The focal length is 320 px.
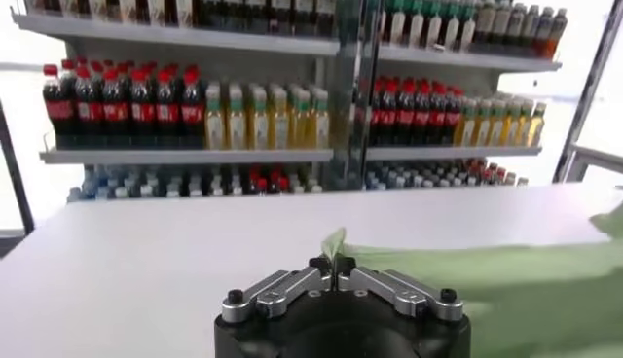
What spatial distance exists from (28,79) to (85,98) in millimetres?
627

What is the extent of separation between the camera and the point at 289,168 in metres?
1.33

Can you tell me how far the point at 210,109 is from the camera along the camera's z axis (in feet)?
3.34

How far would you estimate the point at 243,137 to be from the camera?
1067mm

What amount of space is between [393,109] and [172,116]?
760 millimetres

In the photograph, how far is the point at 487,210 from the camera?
0.60 m

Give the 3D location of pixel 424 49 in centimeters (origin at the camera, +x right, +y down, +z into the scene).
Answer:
(41.7, -49.7, 117.6)

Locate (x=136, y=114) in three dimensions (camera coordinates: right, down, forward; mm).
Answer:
(-526, -210, 960)

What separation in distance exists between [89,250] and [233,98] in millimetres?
714

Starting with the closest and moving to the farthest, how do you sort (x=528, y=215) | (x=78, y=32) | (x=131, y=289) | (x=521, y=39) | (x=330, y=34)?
1. (x=131, y=289)
2. (x=528, y=215)
3. (x=78, y=32)
4. (x=330, y=34)
5. (x=521, y=39)

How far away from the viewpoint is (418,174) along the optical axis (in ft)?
4.85

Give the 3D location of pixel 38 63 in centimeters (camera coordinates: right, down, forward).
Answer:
(-107.6, -47.4, 125.4)

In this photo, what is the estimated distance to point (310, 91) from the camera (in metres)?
1.15

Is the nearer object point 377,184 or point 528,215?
point 528,215

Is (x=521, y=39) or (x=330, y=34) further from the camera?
(x=521, y=39)

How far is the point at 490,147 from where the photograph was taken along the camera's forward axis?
134.5 cm

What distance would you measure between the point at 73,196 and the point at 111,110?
322 millimetres

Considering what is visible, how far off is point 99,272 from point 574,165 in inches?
62.57

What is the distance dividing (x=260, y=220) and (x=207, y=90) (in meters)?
0.66

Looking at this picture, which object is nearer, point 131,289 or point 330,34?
point 131,289

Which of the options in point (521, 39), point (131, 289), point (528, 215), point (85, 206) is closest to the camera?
point (131, 289)

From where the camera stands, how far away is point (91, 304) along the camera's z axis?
322mm

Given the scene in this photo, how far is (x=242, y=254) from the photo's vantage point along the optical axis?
419 mm
